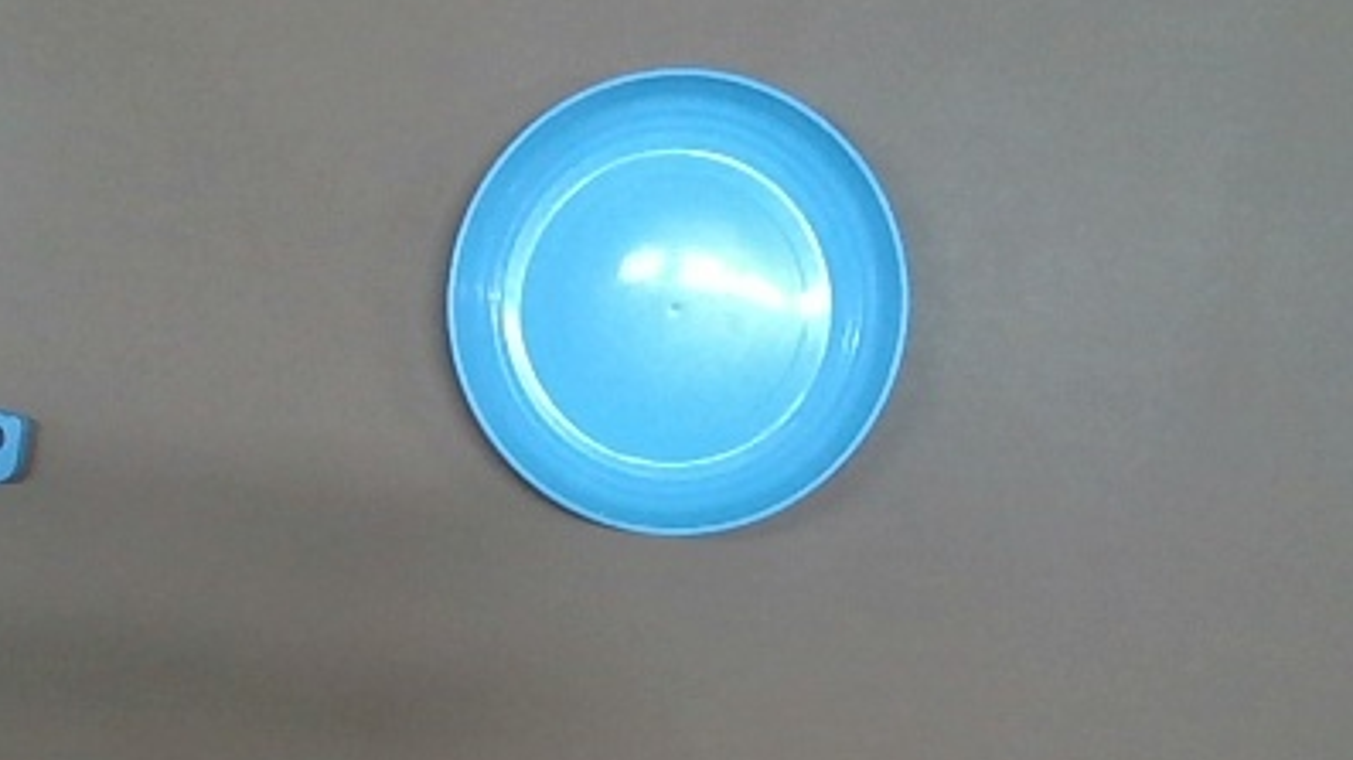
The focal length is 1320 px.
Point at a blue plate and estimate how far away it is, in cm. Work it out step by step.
Position in the image: (679, 291)
Opposite edges: (678, 69), (678, 533)
Apparent size = 533 - 69 = 464 px
Actual size: about 19.7 cm
Depth = focal length * actual size / apparent size = 1320 * 19.7 / 464 = 56.0 cm
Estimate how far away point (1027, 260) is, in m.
0.58
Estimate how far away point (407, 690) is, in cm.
62.0
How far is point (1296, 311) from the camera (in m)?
0.58
